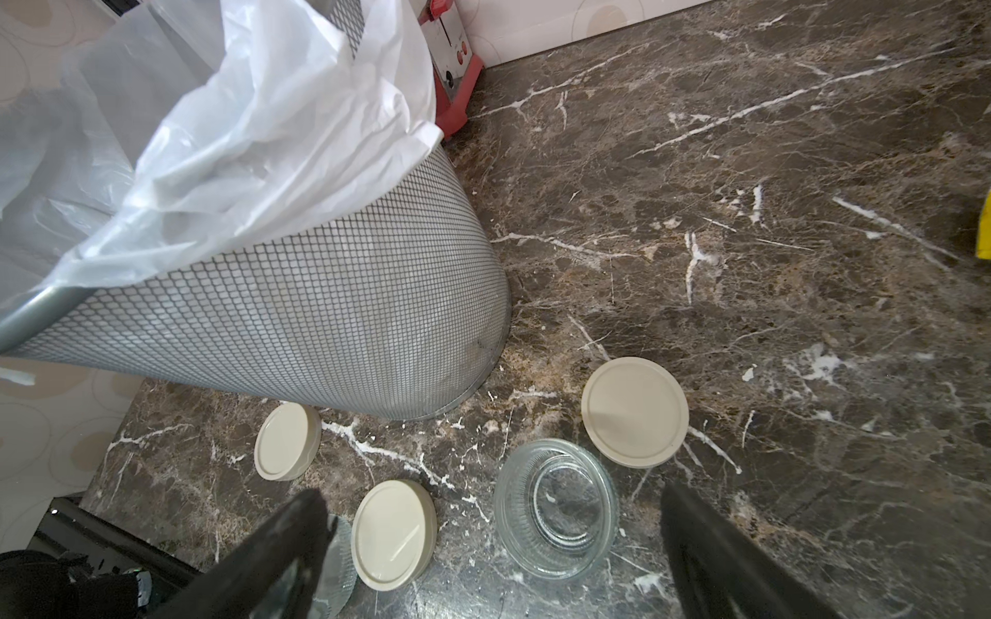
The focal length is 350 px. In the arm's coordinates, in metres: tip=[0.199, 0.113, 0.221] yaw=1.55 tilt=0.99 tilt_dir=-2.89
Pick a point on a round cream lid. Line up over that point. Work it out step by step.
Round cream lid: at (635, 405)
Spot straight below the gripper: (598, 502)
Error right in the picture ≈ 0.038 m
Error up in the picture ≈ 0.065 m
Picture right, in the arm's axes = (cos(yaw), sin(yaw)) = (cos(1.55), sin(1.55)) = (0.021, 1.000)
Picture up, in the arm's axes = (-sin(yaw), cos(yaw)) = (-1.000, 0.021)
Move = error right × picture right + error up × picture up = 0.038 × (0.021, 1.000) + 0.065 × (-1.000, 0.021) = (-0.064, 0.039) m
New position = tip + move = (0.199, 0.113) + (-0.064, 0.039) = (0.135, 0.152) m
Distance to move = √((-0.064)² + 0.039²) = 0.075 m
Lined up before the move (within 0.02 m)? 0.075 ≥ 0.02, so no
